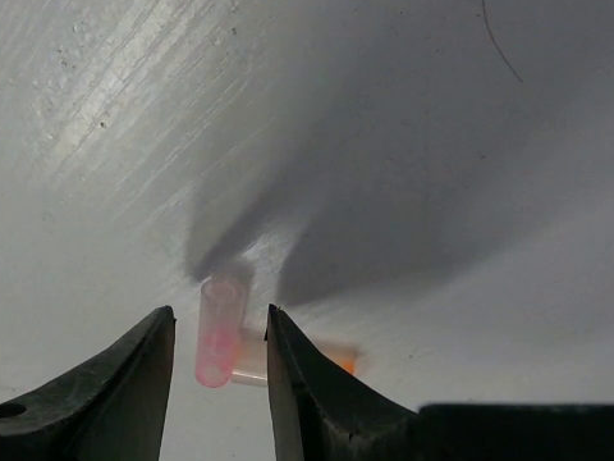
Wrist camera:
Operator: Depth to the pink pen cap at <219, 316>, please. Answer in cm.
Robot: 16
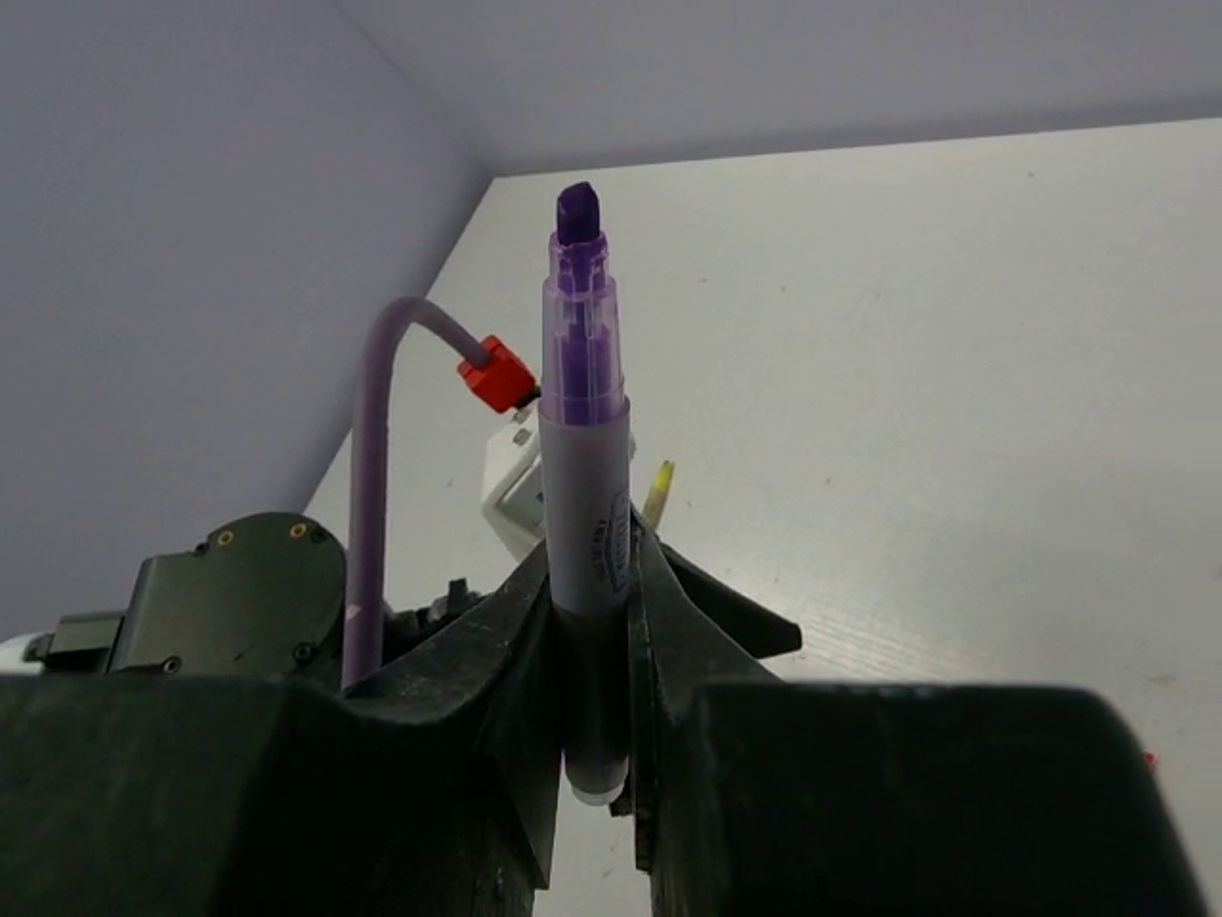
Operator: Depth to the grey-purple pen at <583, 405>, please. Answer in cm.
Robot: 9
